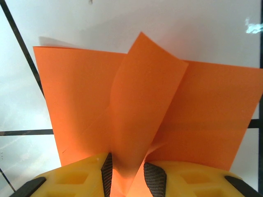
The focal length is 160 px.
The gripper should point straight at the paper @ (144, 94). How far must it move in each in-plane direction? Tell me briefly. The move is 0.3 cm right and 4.3 cm up.
